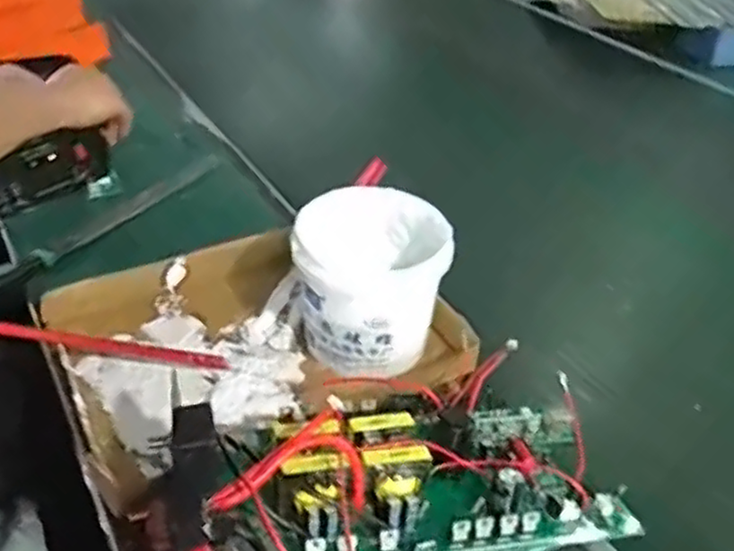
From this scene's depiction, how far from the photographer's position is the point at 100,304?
2.088 feet

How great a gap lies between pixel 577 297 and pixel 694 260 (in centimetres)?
24.2

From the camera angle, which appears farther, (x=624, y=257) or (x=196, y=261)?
(x=624, y=257)

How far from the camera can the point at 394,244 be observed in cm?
56.8

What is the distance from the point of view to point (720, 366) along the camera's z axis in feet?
4.371

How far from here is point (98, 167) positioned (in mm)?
813

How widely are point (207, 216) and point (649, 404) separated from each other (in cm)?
99.9

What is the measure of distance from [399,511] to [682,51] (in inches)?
45.43

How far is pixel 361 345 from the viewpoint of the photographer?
0.567 meters

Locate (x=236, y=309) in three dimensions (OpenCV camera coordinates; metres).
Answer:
(-0.131, 0.034, 0.712)

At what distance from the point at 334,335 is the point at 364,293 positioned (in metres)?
0.046

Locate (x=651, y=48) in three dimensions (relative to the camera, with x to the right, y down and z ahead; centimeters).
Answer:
(52.7, -41.9, 131.4)

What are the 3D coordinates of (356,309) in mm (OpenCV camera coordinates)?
(-8, 26, 547)

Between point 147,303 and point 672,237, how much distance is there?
42.12 inches

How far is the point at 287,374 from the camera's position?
23.28 inches

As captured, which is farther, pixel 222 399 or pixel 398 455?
pixel 222 399

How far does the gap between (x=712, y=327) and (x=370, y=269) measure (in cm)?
100.0

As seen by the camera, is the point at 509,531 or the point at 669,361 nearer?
the point at 509,531

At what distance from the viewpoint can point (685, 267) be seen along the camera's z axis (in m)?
1.354

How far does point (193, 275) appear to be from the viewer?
0.682m

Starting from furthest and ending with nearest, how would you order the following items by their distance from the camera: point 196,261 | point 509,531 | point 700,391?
point 700,391
point 196,261
point 509,531

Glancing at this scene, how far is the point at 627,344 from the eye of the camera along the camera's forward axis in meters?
1.420

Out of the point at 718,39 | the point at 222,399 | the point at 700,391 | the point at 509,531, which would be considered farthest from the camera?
the point at 700,391
